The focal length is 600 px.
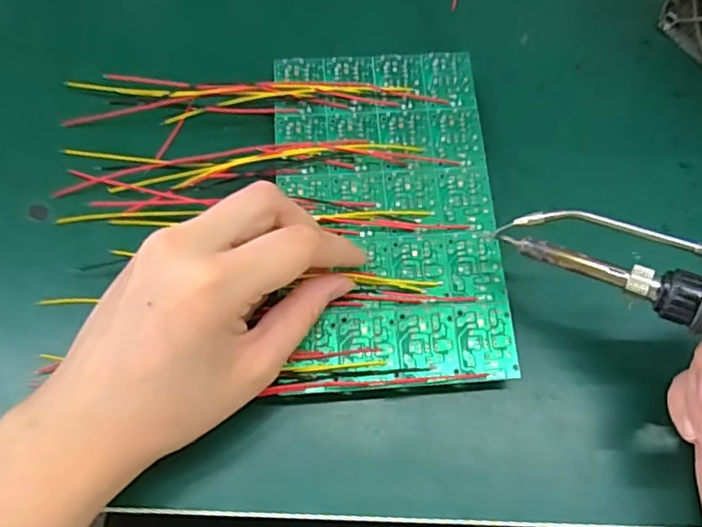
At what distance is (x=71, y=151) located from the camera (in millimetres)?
312

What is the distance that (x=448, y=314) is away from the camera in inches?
10.28

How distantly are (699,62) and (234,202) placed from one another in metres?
0.28

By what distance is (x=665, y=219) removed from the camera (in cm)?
29.6

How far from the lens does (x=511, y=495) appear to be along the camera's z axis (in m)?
0.24

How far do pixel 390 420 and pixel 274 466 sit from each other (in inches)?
2.04

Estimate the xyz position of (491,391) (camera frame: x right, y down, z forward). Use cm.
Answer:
(6.4, 5.8, 26.6)

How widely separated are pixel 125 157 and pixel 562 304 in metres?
0.24

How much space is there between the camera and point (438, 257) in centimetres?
27.2

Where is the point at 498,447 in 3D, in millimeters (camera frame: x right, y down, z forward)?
(63, 79, 251)

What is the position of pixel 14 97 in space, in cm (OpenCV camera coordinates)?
(-17.2, -8.5, 31.9)

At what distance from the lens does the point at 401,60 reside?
31.6 cm

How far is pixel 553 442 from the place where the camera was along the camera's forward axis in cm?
25.0

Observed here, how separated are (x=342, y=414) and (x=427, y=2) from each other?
0.791 feet

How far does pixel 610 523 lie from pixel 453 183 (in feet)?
0.54

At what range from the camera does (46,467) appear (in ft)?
0.68

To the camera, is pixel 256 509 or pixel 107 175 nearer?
pixel 256 509

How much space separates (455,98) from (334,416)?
169 millimetres

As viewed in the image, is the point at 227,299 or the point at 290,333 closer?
the point at 227,299

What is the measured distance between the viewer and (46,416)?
0.706 ft

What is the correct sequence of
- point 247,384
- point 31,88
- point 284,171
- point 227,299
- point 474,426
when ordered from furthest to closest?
1. point 31,88
2. point 284,171
3. point 474,426
4. point 247,384
5. point 227,299

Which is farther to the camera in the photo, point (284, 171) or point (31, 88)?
point (31, 88)

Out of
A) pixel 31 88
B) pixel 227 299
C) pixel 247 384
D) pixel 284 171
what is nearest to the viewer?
pixel 227 299
